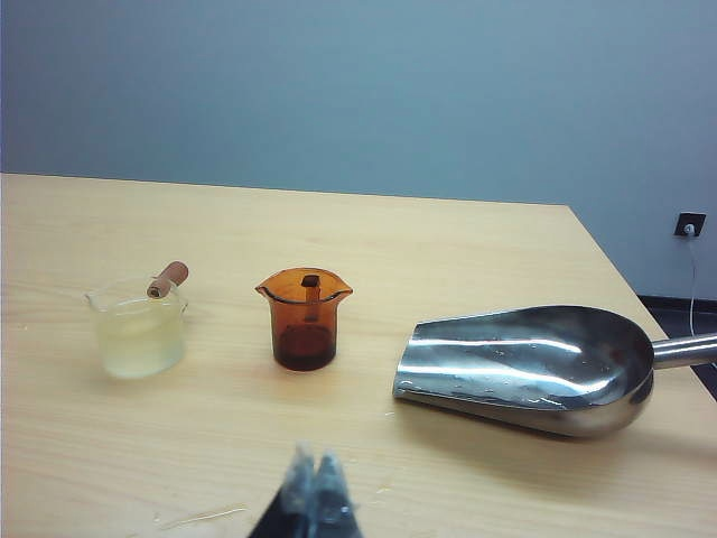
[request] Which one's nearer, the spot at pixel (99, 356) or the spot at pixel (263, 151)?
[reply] The spot at pixel (99, 356).
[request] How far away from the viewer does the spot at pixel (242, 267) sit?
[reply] 546 mm.
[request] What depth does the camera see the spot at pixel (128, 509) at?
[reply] 275 mm.
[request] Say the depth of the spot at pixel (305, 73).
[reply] 1744 mm.
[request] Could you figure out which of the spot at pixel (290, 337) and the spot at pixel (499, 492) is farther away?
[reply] The spot at pixel (290, 337).
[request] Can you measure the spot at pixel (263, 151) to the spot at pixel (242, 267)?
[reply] 1413 mm.
